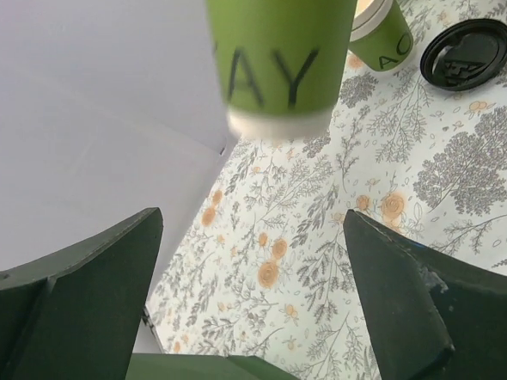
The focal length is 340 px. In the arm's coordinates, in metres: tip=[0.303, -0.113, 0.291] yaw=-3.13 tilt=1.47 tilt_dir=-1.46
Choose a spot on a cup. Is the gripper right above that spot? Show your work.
Cup: at (281, 21)
Where the gripper would land: (454, 304)
Offset right in the picture: about 0.042 m (measured parallel to the ground, though from here the point appears left of the landing spot)
Offset up in the picture: about 0.071 m
Picture right, in the arm's axes = (cos(yaw), sin(yaw)) = (cos(-3.13), sin(-3.13)) = (-1.000, -0.012)
Picture up, in the arm's axes = (-sin(yaw), cos(yaw)) = (0.012, -1.000)
Move = offset right * picture right + offset up * picture up = 0.042 * (-1.000, -0.012) + 0.071 * (0.012, -1.000) = (-0.041, -0.072) m
Target = tip + move = (0.303, -0.113) + (-0.041, -0.072) = (0.262, -0.185) m
Distance to move = sqrt((-0.041)^2 + (-0.072)^2) = 0.083 m
Lined up (within 0.02 m)? 0.083 >= 0.02, so no
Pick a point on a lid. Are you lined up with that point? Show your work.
Lid: at (467, 53)
Where the gripper would land: (454, 304)
Offset right in the picture: about 0.095 m
Offset up in the picture: about 0.266 m
Picture right, in the arm's axes = (cos(yaw), sin(yaw)) = (cos(-3.13), sin(-3.13)) = (-1.000, -0.012)
Picture up, in the arm's axes = (-sin(yaw), cos(yaw)) = (0.012, -1.000)
Move = offset right * picture right + offset up * picture up = 0.095 * (-1.000, -0.012) + 0.266 * (0.012, -1.000) = (-0.092, -0.267) m
Target = tip + move = (0.303, -0.113) + (-0.092, -0.267) = (0.211, -0.380) m
Distance to move = sqrt((-0.092)^2 + (-0.267)^2) = 0.282 m
Lined up (within 0.02 m)? 0.282 >= 0.02, so no
